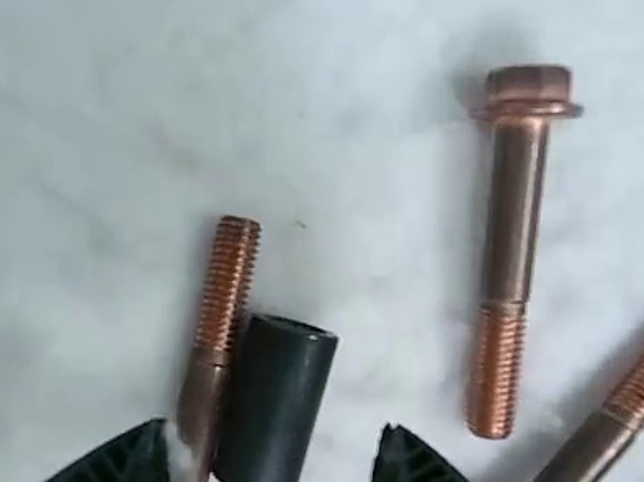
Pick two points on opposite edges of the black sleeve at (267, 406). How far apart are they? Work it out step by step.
Physical span ~ 1.8 cm
Opposite edges: (226, 395), (314, 420)
Apparent span = sqrt((314 - 226)**2 + (420 - 395)**2) = 91 px
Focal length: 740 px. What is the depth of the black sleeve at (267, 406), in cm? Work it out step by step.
Depth = focal length * physical span / apparent span = 740 * 1.8 / 91 = 14.6 cm
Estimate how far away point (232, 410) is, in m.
0.142
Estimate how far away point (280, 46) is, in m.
0.145
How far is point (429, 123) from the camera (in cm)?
14.8
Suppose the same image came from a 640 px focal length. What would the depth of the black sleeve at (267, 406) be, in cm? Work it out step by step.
Depth = focal length * physical span / apparent span = 640 * 1.8 / 91 = 12.7 cm
